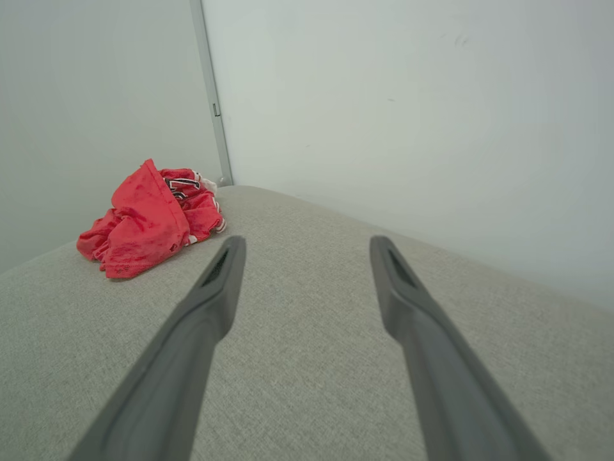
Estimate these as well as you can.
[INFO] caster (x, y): no caster visible
